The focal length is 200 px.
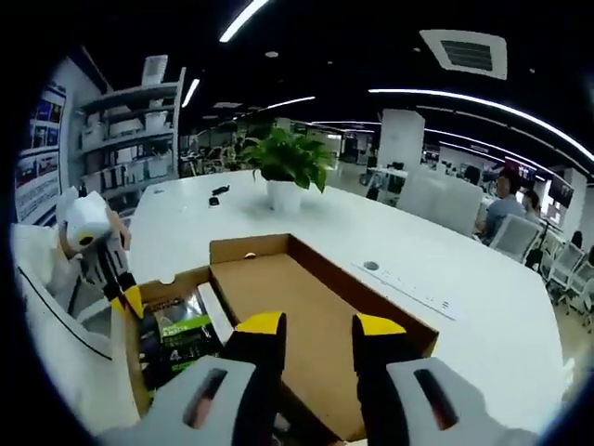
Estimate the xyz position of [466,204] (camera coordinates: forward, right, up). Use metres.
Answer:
(0.757, 0.775, 0.111)

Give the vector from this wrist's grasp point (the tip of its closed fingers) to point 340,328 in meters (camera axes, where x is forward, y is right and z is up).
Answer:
(0.088, 0.023, -0.069)

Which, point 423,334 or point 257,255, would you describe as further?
point 257,255

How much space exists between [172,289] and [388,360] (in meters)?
0.307

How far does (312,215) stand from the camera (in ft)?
2.583

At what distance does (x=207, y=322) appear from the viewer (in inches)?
8.02

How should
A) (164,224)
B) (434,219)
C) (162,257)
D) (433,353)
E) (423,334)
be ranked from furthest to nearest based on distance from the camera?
(434,219)
(164,224)
(162,257)
(433,353)
(423,334)

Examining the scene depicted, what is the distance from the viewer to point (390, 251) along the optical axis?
1.821 ft

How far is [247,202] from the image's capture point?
87.7cm

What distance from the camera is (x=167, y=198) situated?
869 mm

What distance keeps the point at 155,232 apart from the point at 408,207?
3.891 feet

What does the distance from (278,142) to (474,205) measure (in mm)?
953

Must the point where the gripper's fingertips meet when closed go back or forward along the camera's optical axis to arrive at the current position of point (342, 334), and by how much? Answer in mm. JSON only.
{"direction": "forward", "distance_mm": 80}

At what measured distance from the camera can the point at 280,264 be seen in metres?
0.336

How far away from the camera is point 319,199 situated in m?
1.016

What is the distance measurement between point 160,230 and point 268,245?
47.7 cm

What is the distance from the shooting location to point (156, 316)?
187 millimetres

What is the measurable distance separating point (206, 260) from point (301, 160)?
464 mm

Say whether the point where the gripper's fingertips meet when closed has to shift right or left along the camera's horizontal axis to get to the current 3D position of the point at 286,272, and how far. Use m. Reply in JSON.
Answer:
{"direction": "left", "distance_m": 0.054}

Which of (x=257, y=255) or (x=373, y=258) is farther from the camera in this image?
(x=373, y=258)

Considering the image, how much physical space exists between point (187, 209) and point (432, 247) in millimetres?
989

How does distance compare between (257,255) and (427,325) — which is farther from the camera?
(257,255)

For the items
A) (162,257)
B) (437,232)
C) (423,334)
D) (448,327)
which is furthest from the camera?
(437,232)

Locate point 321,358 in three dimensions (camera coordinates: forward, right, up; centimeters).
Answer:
(16.7, 1.0, -13.3)

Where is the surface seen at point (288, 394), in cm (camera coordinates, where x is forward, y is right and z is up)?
(12.4, -2.1, -14.6)

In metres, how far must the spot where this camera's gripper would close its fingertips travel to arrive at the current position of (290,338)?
0.093

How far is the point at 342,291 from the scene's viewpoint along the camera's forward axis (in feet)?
0.918
